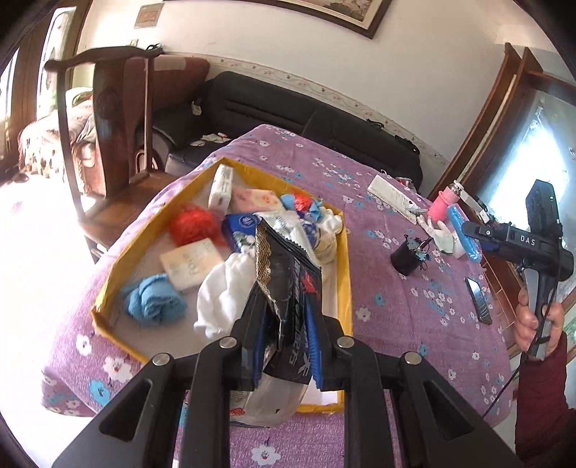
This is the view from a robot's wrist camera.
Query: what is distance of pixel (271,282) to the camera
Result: Roughly 104 millimetres.
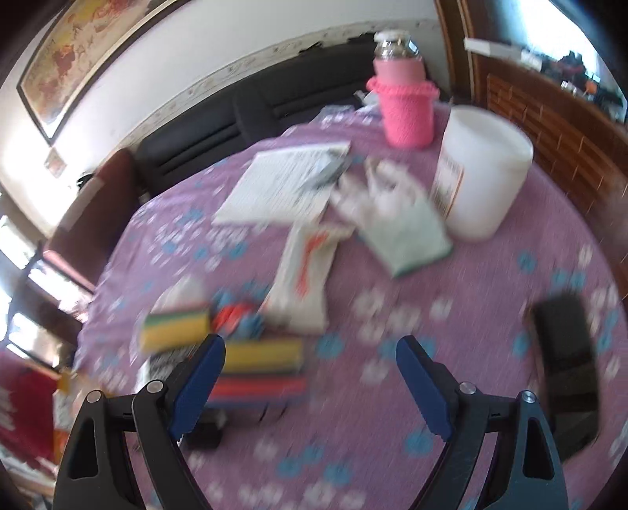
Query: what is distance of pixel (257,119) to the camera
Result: Roughly 1060 millimetres.
